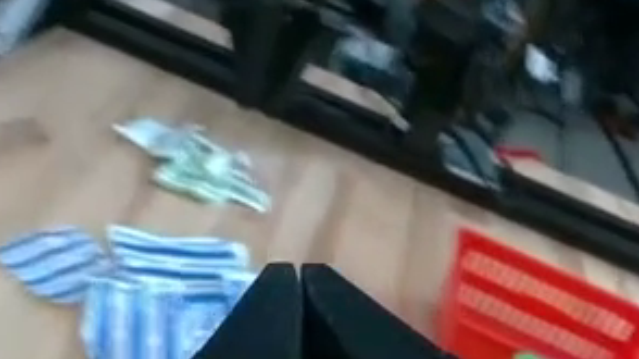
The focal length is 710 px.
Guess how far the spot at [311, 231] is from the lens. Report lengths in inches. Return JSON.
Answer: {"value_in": 20.9}
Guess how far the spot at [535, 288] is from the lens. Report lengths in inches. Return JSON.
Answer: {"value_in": 19.9}
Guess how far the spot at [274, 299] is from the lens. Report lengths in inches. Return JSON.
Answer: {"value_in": 3.6}
